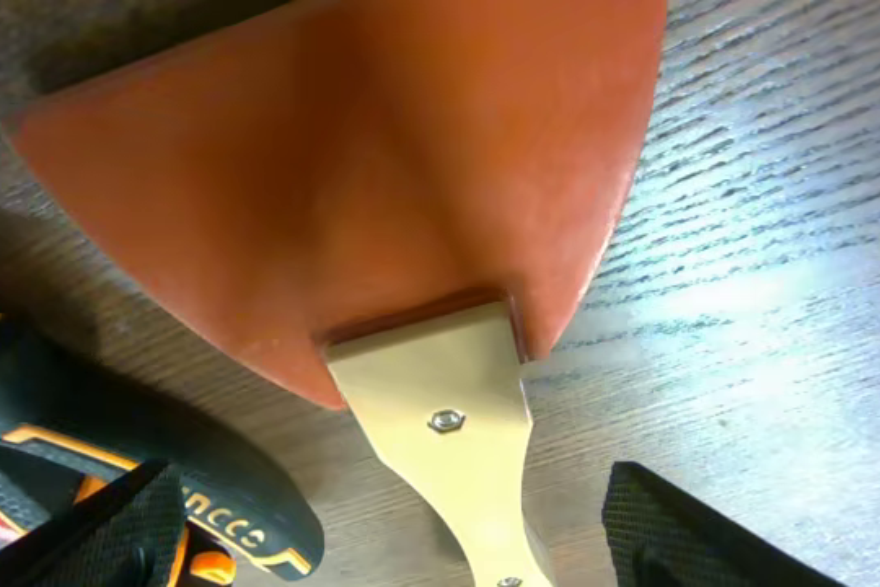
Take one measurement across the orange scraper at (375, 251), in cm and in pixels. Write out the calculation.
Real size ≈ 8.7 cm
Edges: (43, 182), (581, 294)
Size in the image = sqrt((581 - 43)^2 + (294 - 182)^2) = 550 px
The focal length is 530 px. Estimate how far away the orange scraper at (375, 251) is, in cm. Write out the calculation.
Distance = focal length * real size / size in the image = 530 * 8.7 / 550 = 8.4 cm
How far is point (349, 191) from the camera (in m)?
0.080
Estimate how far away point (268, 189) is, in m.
0.080
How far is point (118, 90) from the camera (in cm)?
7.3
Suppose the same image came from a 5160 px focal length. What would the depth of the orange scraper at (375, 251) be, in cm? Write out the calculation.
Distance = focal length * real size / size in the image = 5160 * 8.7 / 550 = 81.6 cm
